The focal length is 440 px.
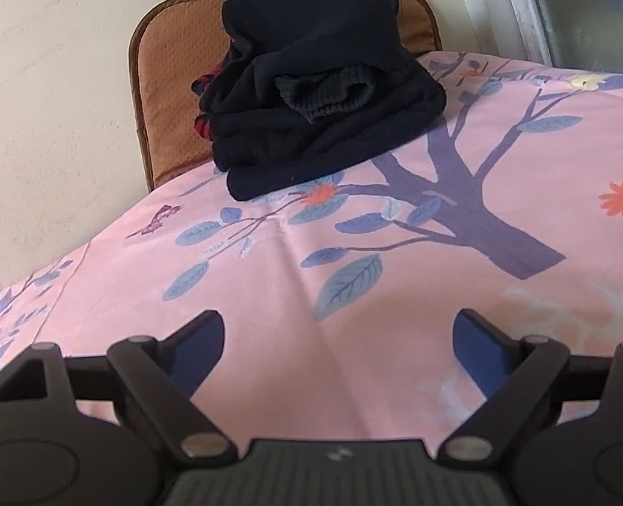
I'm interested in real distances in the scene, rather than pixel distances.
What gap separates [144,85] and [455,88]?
0.346 metres

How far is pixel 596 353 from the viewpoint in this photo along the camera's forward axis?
0.124m

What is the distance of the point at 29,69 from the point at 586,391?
58.4 centimetres

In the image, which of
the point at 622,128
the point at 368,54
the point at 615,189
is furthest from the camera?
the point at 368,54

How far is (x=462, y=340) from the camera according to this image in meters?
0.119

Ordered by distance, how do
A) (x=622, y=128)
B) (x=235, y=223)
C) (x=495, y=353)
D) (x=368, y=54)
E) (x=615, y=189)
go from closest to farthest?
(x=495, y=353) → (x=615, y=189) → (x=622, y=128) → (x=368, y=54) → (x=235, y=223)

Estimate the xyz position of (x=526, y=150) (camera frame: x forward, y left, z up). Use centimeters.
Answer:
(24.6, -13.3, 6.1)

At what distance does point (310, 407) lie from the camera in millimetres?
165

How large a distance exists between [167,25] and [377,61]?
29.2 centimetres

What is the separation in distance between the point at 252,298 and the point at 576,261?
166 millimetres

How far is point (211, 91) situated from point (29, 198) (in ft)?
1.071

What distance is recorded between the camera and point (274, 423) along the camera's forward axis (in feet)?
0.544

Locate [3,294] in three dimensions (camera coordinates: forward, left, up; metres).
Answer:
(0.506, 0.427, -0.069)

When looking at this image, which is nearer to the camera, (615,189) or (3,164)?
(615,189)

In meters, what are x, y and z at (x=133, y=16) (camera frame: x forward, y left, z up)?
(0.437, 0.214, 0.270)

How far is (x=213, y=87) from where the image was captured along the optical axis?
0.340 metres

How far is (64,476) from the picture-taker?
4.8 centimetres

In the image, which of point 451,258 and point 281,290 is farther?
point 281,290

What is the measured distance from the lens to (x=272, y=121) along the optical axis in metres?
0.331

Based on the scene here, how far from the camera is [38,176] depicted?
18.92 inches

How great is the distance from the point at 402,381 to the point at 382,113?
208 millimetres

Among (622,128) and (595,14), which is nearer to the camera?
(622,128)

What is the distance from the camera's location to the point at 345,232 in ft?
0.844
